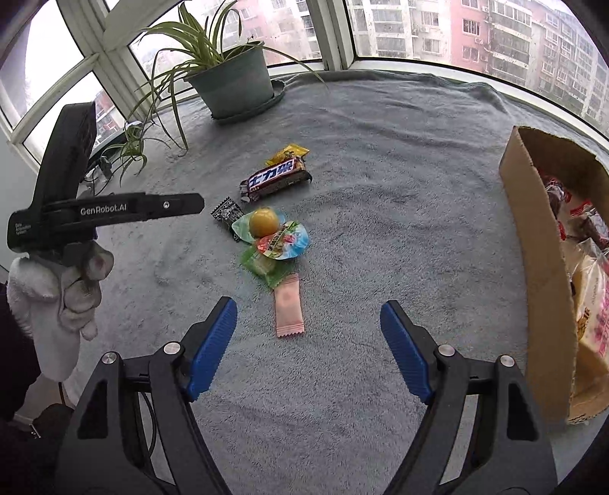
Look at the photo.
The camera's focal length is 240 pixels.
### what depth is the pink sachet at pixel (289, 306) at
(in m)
0.176

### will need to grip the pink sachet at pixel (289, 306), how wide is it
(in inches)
0.9

